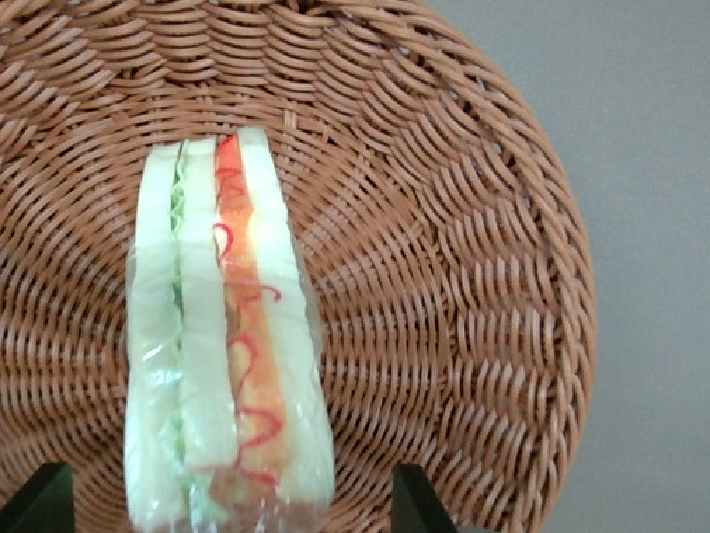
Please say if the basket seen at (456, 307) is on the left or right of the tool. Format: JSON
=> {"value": "right"}
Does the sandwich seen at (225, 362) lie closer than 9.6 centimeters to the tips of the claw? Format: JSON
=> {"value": true}
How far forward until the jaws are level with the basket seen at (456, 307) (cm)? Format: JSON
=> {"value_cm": 8.2}
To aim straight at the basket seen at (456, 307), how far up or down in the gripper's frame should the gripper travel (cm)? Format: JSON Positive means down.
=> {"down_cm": -3.5}
